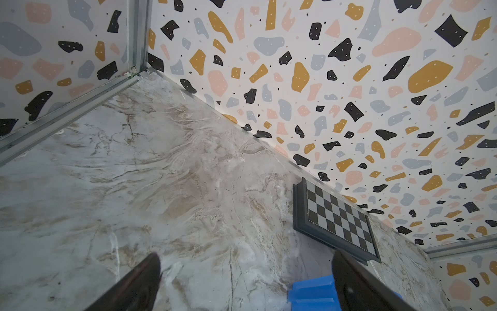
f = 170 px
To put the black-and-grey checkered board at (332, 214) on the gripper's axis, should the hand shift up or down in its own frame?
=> down
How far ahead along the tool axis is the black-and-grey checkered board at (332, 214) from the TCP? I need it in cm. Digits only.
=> 27.3
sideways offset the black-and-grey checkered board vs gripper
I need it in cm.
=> right by 22.2
